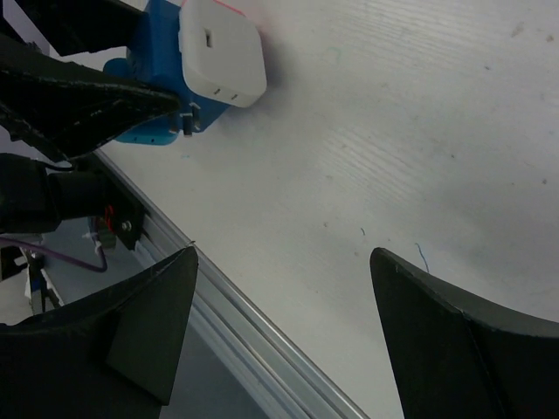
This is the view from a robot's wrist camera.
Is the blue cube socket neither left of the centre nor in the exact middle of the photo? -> no
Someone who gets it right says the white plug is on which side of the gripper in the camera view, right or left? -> left
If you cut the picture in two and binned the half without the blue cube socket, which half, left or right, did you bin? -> right
